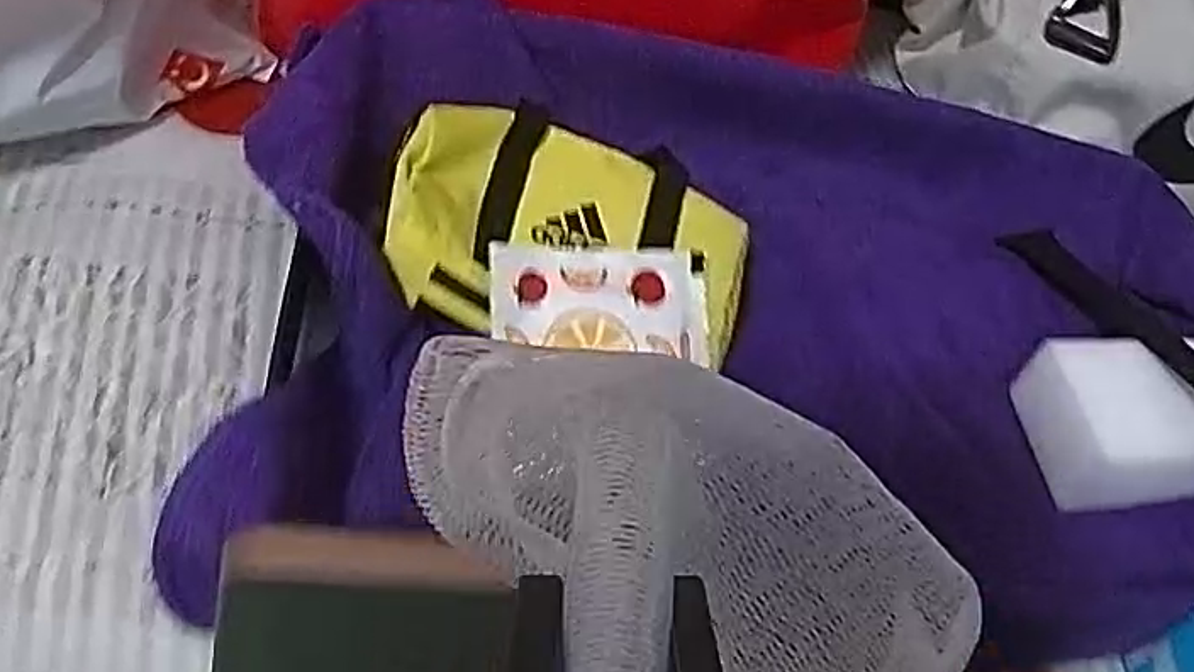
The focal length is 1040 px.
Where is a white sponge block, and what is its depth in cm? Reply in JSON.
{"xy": [1132, 426], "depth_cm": 30.4}
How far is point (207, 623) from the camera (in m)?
0.23
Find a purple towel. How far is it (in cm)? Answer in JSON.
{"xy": [892, 252], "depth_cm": 37.0}
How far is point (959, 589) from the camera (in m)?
0.15
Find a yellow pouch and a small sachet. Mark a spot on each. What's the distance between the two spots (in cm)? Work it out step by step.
Yellow pouch: at (533, 199), depth: about 30.6 cm
Small sachet: at (606, 299), depth: about 28.9 cm
Offset across the image: about 3.7 cm
Depth offset = 30.6 - 28.9 = 1.7 cm
Total distance = sqrt(offset across the image^2 + depth offset^2) = sqrt(3.7^2 + 1.7^2) = 4.1 cm
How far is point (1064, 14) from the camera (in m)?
0.38
